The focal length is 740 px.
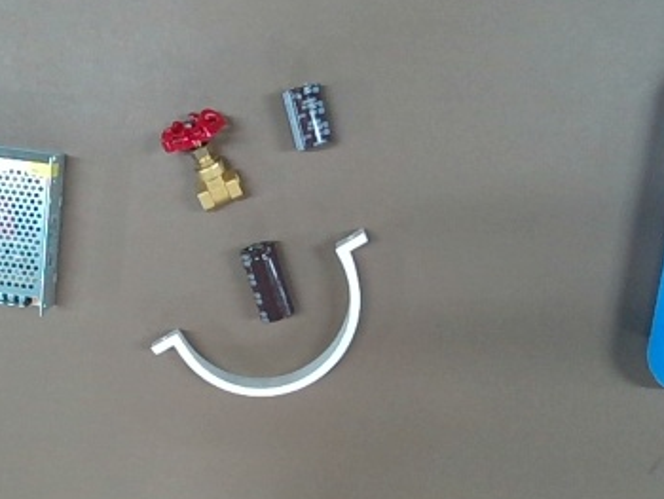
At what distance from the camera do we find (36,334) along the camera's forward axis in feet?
2.00

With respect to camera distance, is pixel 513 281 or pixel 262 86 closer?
pixel 262 86

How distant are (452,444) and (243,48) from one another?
0.38m

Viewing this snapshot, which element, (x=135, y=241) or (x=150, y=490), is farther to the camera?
(x=150, y=490)

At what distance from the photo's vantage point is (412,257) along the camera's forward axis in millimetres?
618

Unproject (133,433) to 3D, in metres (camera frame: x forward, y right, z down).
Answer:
(0.632, -0.176, 0.164)

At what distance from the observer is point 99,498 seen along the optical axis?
641 millimetres

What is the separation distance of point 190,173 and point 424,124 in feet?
0.62

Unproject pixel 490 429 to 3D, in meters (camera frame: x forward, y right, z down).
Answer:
(0.650, 0.135, 0.156)

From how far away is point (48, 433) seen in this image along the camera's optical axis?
0.63 metres

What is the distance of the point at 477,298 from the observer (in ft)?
2.06

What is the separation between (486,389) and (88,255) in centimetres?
35.7

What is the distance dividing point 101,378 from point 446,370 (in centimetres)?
29.8

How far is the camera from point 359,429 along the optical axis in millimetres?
643

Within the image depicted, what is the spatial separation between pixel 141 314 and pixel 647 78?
0.44 metres

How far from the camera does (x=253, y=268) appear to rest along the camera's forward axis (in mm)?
588

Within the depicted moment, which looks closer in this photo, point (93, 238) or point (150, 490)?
point (93, 238)

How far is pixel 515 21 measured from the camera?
0.59 metres

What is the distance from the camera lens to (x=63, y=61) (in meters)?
0.57

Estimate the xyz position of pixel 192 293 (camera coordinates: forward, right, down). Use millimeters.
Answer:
(613, -118, 37)

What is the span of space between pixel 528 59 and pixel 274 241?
0.24 m
